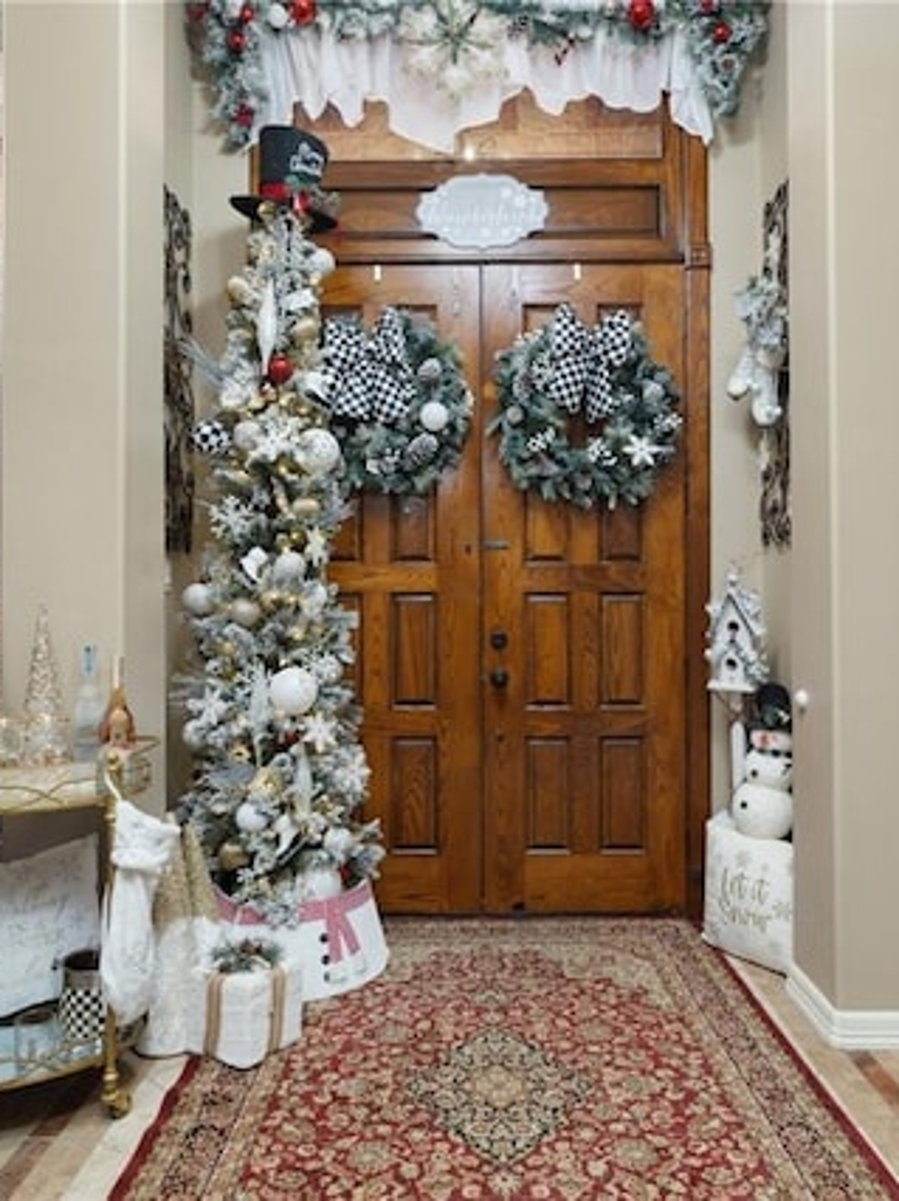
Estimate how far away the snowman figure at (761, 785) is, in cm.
323.0
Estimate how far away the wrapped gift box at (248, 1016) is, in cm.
255.5
